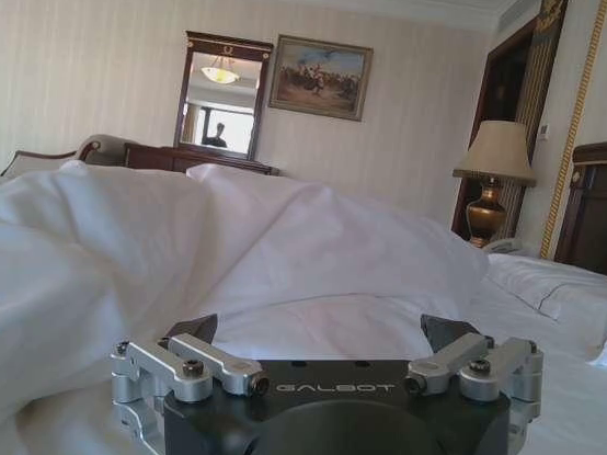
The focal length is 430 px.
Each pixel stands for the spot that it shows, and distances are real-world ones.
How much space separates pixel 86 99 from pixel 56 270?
4.067 metres

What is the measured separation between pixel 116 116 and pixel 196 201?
3.733 metres

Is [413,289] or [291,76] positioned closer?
[413,289]

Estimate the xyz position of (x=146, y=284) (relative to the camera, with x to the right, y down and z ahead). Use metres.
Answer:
(-0.115, 0.042, 0.312)

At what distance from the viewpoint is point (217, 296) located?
0.464 m

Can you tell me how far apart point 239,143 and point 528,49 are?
2.287 meters

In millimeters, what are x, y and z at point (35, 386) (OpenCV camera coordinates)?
(-140, 83, 221)

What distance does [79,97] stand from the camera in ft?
12.176

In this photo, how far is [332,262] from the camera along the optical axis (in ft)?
1.805

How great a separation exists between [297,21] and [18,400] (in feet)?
12.495

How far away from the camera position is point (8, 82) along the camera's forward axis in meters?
3.721

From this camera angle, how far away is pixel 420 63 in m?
3.551

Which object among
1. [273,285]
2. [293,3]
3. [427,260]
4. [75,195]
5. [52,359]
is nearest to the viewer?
[52,359]

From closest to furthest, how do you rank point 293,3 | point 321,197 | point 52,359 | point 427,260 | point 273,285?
point 52,359
point 273,285
point 321,197
point 427,260
point 293,3

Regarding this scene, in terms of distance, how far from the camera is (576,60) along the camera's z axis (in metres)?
2.141

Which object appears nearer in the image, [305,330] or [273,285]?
[305,330]

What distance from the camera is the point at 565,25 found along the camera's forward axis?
91.48 inches

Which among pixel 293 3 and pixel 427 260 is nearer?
pixel 427 260

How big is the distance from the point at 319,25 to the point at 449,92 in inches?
48.14

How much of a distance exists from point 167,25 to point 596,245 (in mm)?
3506

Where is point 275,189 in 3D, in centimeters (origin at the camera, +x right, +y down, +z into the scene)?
(-3.6, -4.9, 55.2)

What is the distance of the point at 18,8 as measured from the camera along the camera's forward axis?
11.964 ft

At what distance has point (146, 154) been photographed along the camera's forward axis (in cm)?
325.9
